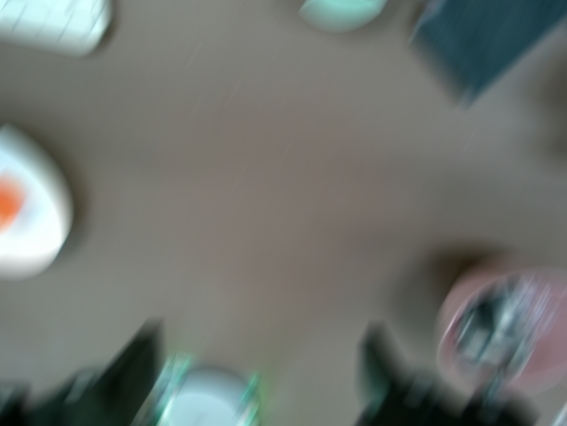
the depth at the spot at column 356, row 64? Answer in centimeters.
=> 41.8
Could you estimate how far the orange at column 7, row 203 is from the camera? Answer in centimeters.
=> 49.8
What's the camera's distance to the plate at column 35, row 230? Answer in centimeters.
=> 53.7
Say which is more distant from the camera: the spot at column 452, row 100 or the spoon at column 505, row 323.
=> spoon at column 505, row 323
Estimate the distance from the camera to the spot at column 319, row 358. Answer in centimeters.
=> 63.1
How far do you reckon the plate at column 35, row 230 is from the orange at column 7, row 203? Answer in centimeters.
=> 5.8
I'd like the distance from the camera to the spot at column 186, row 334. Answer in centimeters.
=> 62.8
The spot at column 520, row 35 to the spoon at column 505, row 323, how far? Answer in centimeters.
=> 38.2
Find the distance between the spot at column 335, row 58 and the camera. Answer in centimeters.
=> 41.7
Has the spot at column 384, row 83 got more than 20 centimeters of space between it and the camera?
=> Yep.
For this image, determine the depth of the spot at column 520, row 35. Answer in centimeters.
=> 38.2
